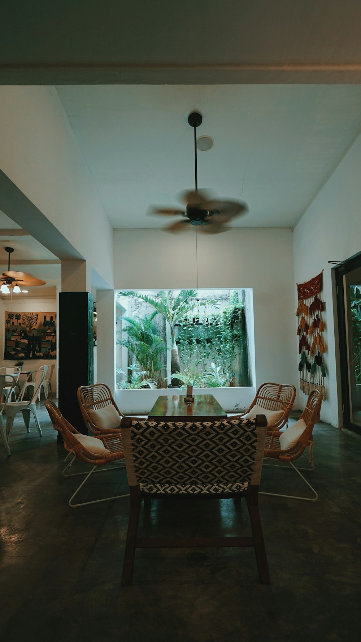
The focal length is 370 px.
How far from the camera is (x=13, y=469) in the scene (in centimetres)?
388

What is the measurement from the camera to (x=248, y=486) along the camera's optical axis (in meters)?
2.06

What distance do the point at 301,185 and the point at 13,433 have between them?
582 centimetres

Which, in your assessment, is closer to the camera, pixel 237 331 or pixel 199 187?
pixel 199 187

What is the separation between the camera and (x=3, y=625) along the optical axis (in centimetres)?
167

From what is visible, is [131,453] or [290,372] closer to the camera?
[131,453]

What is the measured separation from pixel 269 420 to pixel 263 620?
91.2 inches

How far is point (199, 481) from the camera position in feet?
6.77

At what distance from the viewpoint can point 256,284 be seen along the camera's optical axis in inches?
285

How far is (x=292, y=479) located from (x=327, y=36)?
3.29 meters

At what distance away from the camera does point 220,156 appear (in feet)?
16.1

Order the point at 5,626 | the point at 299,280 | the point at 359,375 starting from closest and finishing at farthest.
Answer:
the point at 5,626
the point at 359,375
the point at 299,280

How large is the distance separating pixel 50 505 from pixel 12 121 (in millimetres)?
2964

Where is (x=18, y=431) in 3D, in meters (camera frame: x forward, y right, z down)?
(5.75, -2.51, 1.71)

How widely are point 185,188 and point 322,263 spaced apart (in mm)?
2446

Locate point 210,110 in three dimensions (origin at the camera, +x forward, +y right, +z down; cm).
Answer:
(399, 32, -226)

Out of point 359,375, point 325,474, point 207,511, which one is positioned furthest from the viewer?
point 359,375

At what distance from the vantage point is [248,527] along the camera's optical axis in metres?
2.51

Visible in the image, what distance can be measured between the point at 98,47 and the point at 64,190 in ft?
8.91

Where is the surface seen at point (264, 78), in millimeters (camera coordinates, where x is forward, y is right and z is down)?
(1761, 397, -1150)

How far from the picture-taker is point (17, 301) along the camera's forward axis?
10.8 meters

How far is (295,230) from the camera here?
7156 mm

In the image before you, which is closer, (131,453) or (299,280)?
(131,453)
